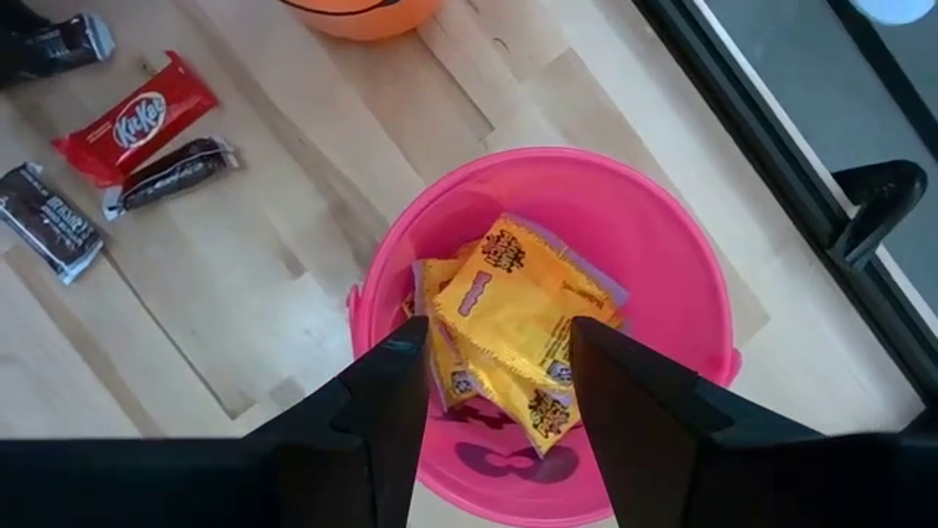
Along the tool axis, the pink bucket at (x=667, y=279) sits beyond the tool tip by ten centimetres.
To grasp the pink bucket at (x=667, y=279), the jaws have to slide right.
